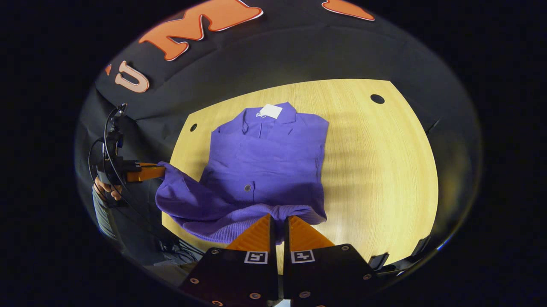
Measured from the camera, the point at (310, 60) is 34.9 cm away.
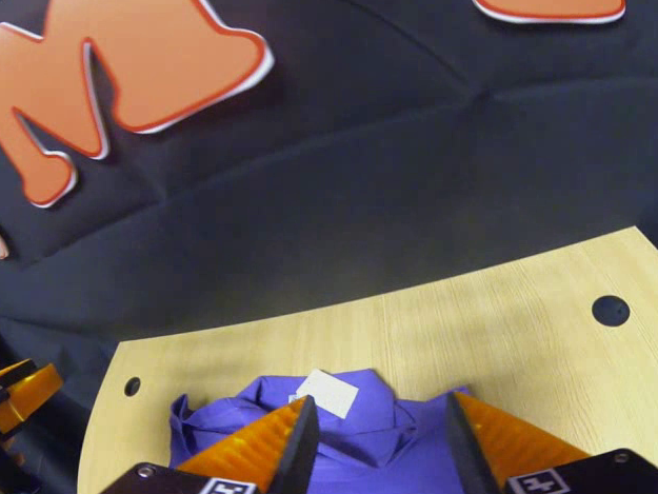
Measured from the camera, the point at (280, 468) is 8.4 cm away.
